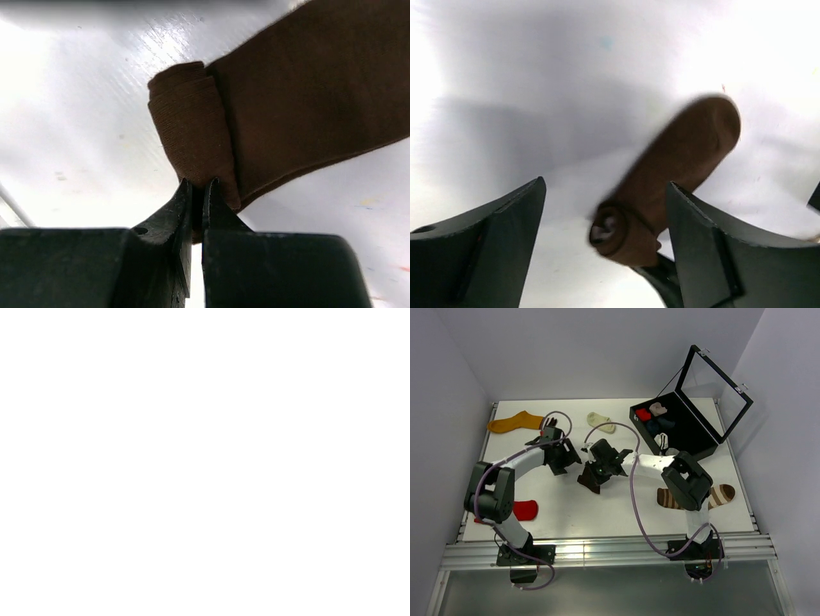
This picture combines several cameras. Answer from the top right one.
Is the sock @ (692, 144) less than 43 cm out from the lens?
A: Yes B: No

A: Yes

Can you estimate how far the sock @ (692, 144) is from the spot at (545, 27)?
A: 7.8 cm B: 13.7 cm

B: 13.7 cm

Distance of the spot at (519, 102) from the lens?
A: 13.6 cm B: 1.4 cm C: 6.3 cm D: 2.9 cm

A: 13.6 cm

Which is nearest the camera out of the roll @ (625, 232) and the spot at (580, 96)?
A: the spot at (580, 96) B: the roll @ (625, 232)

A: the spot at (580, 96)

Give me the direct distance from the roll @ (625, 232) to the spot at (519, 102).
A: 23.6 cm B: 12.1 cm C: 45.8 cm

B: 12.1 cm

